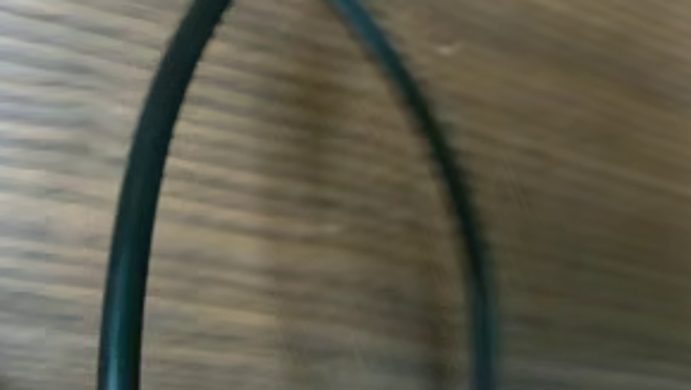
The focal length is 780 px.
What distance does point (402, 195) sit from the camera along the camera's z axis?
0.412ft

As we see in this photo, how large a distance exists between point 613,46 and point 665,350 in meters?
0.059

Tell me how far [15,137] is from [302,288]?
4.5cm

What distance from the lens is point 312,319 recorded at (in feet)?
0.408

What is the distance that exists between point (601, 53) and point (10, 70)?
0.091 metres

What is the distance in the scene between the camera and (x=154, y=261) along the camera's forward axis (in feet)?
0.385

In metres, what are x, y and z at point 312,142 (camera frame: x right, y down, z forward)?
(-0.005, -0.008, 0.121)

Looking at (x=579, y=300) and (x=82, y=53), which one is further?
(x=579, y=300)

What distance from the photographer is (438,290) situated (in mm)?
129

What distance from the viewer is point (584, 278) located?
0.447 feet

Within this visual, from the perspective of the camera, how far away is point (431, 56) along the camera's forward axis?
12.4 cm

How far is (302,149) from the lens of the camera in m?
0.121

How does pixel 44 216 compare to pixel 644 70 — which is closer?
pixel 44 216

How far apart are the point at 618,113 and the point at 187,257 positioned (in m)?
0.076

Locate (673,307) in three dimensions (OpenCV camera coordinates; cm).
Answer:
(6.3, 2.1, 14.2)

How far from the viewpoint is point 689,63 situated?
0.136 meters

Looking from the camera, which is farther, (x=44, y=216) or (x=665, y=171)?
(x=665, y=171)

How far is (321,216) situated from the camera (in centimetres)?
12.3

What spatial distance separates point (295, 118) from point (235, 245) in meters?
0.021

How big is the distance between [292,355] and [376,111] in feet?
0.134

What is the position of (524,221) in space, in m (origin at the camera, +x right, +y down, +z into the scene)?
(0.031, 0.005, 0.132)
